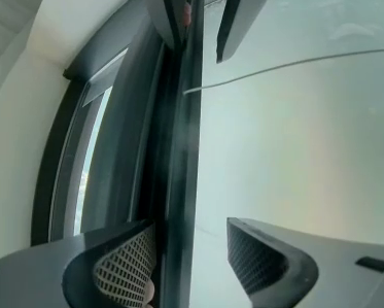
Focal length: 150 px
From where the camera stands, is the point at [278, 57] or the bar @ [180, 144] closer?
the bar @ [180, 144]
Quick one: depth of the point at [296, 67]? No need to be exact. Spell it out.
sixteen centimetres
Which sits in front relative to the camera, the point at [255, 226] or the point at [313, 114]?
the point at [255, 226]
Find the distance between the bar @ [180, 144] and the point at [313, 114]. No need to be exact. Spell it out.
fourteen centimetres
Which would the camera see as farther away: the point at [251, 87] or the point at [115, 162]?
the point at [251, 87]
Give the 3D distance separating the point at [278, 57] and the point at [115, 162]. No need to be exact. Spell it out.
twenty-three centimetres
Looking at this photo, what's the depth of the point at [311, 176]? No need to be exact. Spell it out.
thirteen centimetres
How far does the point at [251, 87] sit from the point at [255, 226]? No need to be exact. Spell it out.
seventeen centimetres
